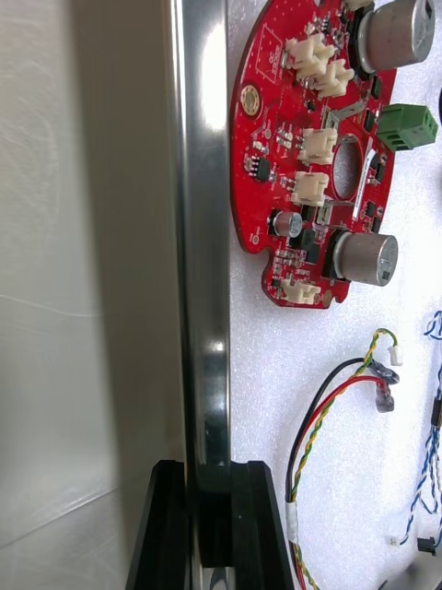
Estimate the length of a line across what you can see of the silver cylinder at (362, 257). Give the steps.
True size: about 2.2 cm
Edge pixels: (333, 253), (396, 262)
Apparent size = sqrt((396 - 333)^2 + (262 - 253)^2) = 64 px
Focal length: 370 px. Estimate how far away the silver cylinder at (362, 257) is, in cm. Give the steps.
Distance from the camera = focal length * true size / apparent size = 370 * 2.2 / 64 = 12.7 cm
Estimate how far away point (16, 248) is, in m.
0.079
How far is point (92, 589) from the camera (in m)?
0.111
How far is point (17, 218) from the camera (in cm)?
7.8
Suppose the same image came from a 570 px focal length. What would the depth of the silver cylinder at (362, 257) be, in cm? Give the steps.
Distance from the camera = focal length * true size / apparent size = 570 * 2.2 / 64 = 19.6 cm
